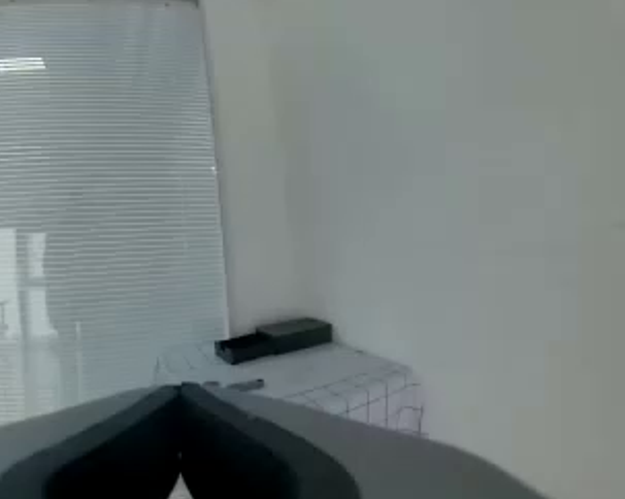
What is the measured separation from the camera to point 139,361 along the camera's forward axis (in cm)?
98.4

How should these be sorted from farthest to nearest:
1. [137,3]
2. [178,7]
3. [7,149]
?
[178,7], [137,3], [7,149]

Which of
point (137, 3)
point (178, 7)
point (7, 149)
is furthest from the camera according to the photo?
point (178, 7)

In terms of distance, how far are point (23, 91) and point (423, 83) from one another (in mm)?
1361

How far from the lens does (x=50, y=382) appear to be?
2.563ft

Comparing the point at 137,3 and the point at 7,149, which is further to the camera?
the point at 137,3

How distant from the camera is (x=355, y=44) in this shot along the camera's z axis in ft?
3.11

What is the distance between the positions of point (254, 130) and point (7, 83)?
3.487 feet

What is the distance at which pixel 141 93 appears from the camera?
1.03 m

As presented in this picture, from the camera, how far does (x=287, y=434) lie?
0.260ft

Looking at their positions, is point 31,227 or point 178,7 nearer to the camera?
point 31,227

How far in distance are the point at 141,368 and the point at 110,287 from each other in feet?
1.08

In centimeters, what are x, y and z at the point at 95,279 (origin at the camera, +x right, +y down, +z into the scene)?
(-74.2, 11.6, 90.7)

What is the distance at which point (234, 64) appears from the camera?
126.5cm

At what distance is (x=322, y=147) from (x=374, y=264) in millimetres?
459

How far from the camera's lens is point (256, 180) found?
129.1cm

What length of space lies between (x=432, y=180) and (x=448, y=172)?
0.05 metres

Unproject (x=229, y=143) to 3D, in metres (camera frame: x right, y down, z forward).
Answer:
(-0.321, -0.446, 1.231)

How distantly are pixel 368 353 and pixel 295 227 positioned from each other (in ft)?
1.85

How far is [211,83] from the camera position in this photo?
1.20 metres

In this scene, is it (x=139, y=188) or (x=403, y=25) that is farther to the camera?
(x=139, y=188)

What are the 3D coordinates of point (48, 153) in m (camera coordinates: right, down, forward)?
(-0.915, -0.359, 0.809)

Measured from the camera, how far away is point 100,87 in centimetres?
93.0
